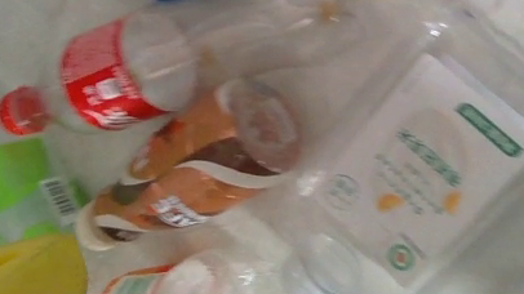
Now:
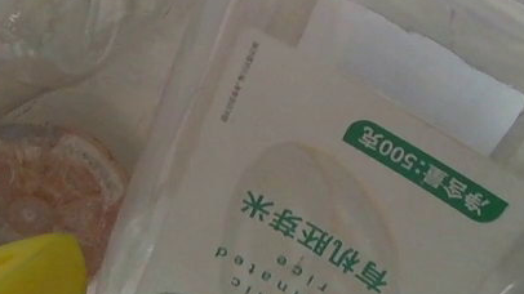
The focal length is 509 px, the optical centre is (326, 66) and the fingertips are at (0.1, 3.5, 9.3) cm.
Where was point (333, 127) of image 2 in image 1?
[452, 104]
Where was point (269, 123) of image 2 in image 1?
[424, 97]
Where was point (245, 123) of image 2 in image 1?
[413, 95]
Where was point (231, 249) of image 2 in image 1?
[385, 156]
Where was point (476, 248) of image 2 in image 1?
[505, 169]
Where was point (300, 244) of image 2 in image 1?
[420, 158]
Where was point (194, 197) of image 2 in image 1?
[375, 127]
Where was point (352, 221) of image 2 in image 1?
[451, 150]
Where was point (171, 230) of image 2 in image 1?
[357, 141]
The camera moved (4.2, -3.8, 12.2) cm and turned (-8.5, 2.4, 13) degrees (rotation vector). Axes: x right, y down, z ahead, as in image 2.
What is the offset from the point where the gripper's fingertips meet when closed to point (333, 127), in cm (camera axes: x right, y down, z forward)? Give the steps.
In image 1: (452, 104)
Lens distortion: small
Without the rotation = (452, 104) rotated by (8.5, -2.4, -13) degrees = (427, 2)
Parallax in y = 2 − 127 = -125 px
Pixels from centre = 2 − 66 = -64 px
Depth = (focal length × move down − pixels from centre × move ahead) / parallax = (509 × (-3.8) − (-64) × 12.2) / (-125) = (-1934.2 − (-780.8)) / (-125) = -1153.4 / (-125) = 9.2 cm
Right of the camera = (x − centre x) × depth / focal length = (333 − 326) × 9.2 / 509 = 0.1 cm
Down from the camera = (y − centre y) × depth / focal length = (127 − 66) × 9.2 / 509 = 1.1 cm
From the fingertips = (right, down, depth) − fingertips = (0.1, 1.1, 9.2) − (0.1, 3.5, 9.3) = (0.0, -2.4, -0.1) cm
If I closed now, would that point be between the fingertips? no
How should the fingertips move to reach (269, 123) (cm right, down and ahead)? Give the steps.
In image 1: (424, 97)
Lens distortion: small
Without the rotation = (424, 97) rotated by (8.5, -2.4, -13) degrees = (399, 2)
Parallax in x = 399 − 269 = 130 px
Pixels from centre = 399 − 326 = 73 px
Depth = (focal length × move right − pixels from centre × move ahead) / parallax = (509 × 4.2 − 73 × 12.2) / 130 = (2137.8 − 890.6) / 130 = 1247.2 / 130 = 9.6 cm
Right of the camera = (x − centre x) × depth / focal length = (269 − 326) × 9.6 / 509 = -1.1 cm
Down from the camera = (y − centre y) × depth / focal length = (123 − 66) × 9.6 / 509 = 1.1 cm
From the fingertips = (right, down, depth) − fingertips = (-1.1, 1.1, 9.6) − (0.1, 3.5, 9.3) = (-1.2, -2.4, 0.3) cm
If I closed now, would that point be between the fingertips? no
